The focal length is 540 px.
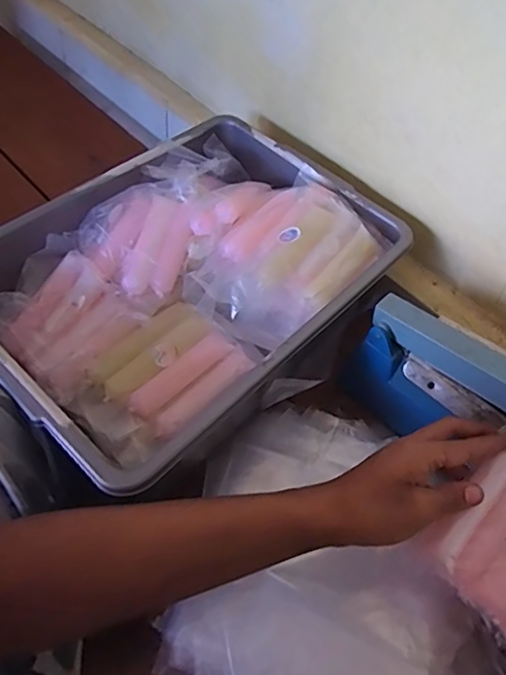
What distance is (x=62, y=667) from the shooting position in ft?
1.55

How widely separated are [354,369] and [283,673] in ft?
0.85

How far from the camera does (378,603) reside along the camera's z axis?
1.590ft

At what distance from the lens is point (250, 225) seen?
56.8cm

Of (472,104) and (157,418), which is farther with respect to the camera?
(157,418)

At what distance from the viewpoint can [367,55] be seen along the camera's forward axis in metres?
0.52

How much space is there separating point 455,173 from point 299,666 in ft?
1.48

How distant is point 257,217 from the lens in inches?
22.43

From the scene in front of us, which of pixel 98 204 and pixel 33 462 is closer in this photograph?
pixel 33 462

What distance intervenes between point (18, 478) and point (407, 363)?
1.110 feet

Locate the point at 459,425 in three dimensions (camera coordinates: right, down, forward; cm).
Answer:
(17.6, 7.2, 45.0)

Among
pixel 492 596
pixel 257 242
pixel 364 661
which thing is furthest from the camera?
pixel 257 242

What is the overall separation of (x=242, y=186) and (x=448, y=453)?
0.37m

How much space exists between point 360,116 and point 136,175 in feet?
0.85

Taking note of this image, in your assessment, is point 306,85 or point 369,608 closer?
point 369,608

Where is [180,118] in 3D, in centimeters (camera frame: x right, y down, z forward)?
(-10.8, -33.9, 81.2)

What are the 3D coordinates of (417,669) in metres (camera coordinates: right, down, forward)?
(0.135, 0.258, 0.454)

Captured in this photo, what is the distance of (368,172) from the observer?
59.1 cm

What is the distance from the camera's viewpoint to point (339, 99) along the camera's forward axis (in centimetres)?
57.5

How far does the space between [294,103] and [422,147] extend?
197mm

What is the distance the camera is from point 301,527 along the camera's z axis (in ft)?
1.34

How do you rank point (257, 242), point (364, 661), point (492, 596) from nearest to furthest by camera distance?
1. point (492, 596)
2. point (364, 661)
3. point (257, 242)

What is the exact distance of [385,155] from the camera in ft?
1.83
